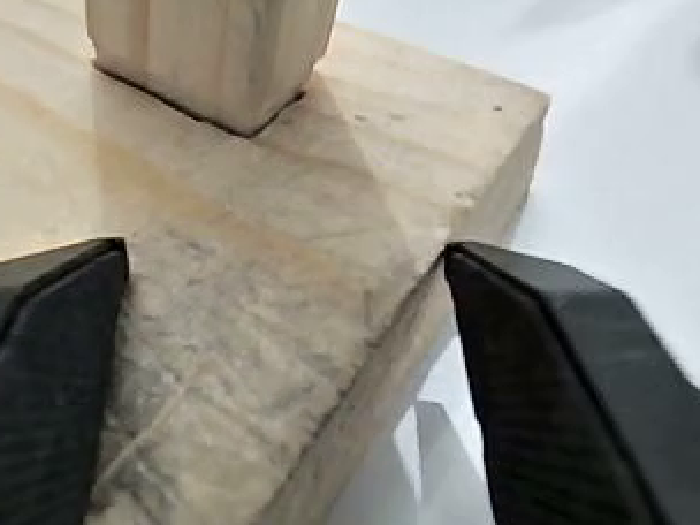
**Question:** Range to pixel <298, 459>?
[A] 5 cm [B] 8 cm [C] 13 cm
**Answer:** [B] 8 cm

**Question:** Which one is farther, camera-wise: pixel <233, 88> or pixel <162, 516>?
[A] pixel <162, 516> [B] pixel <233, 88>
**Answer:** [B] pixel <233, 88>

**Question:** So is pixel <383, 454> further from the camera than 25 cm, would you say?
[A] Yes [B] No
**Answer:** [B] No

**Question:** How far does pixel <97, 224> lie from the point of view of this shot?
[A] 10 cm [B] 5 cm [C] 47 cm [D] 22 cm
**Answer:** [A] 10 cm

